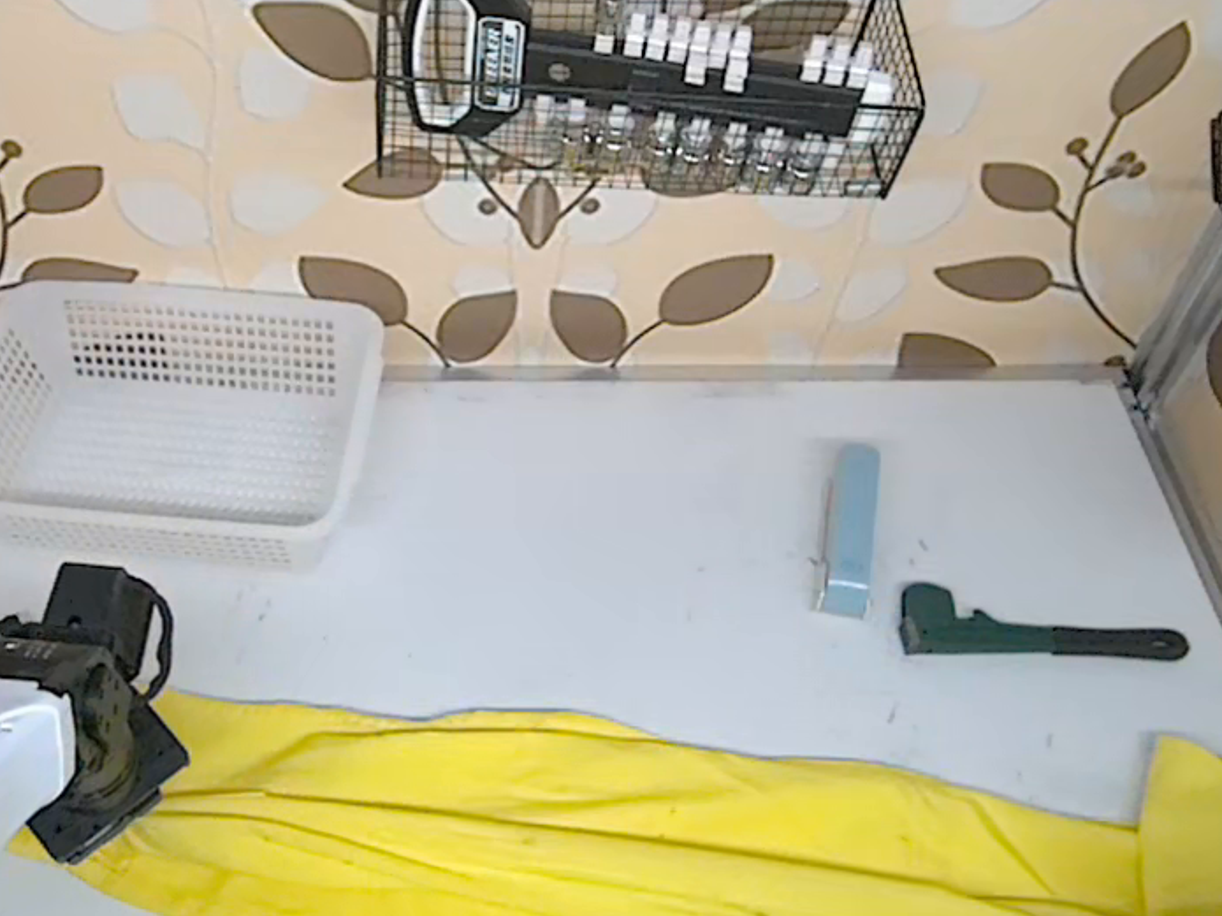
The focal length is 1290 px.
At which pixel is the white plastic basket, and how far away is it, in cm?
(94, 421), 118.1 cm
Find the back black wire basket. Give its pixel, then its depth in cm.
(741, 39), 83.1 cm
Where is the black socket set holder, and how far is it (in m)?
(475, 51), 0.862 m
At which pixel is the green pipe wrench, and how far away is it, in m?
(927, 619), 1.033 m
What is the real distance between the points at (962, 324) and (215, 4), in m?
0.738
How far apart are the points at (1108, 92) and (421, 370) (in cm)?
63.4
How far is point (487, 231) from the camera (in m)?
1.141
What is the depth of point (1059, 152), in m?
1.078
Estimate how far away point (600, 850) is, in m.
0.887
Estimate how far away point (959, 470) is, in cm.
115.7
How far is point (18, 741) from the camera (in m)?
0.587
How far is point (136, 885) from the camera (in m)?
0.909
